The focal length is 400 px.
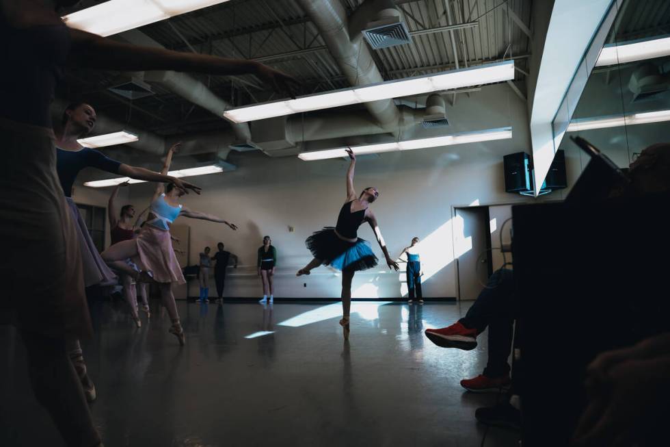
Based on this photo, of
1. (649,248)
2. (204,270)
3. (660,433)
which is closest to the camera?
(660,433)

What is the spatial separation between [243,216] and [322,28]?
721 centimetres

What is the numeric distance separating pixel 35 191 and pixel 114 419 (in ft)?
4.25

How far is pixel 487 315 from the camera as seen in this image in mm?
1981

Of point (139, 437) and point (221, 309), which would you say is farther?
point (221, 309)

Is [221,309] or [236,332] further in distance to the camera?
[221,309]

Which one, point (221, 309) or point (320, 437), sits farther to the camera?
point (221, 309)

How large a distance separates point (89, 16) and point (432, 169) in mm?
7707

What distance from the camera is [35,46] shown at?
36.4 inches

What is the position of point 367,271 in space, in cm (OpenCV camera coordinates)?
(81, 119, 998)

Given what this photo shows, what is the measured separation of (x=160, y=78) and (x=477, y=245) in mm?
7580

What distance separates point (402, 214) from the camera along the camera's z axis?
32.4 ft

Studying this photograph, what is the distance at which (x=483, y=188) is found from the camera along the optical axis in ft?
30.6

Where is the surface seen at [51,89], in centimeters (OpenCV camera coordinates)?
(-71, -34, 101)

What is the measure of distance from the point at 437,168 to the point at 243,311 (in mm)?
5632

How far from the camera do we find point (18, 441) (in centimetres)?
152

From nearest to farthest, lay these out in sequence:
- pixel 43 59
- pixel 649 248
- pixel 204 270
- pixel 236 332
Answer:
pixel 649 248 → pixel 43 59 → pixel 236 332 → pixel 204 270

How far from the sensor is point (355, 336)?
409cm

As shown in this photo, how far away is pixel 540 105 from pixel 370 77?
9.90 ft

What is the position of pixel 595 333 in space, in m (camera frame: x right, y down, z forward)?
(0.52, 0.22, 0.81)

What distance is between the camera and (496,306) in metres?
1.97

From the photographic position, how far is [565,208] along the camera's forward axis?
2.79 feet

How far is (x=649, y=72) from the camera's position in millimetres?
2729
